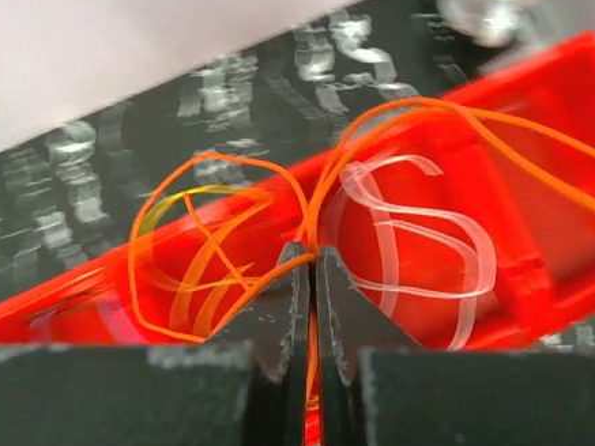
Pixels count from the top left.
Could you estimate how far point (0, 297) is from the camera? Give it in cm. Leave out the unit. 44.6
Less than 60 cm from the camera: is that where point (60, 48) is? Yes.
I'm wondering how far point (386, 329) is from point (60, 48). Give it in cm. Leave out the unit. 34.0
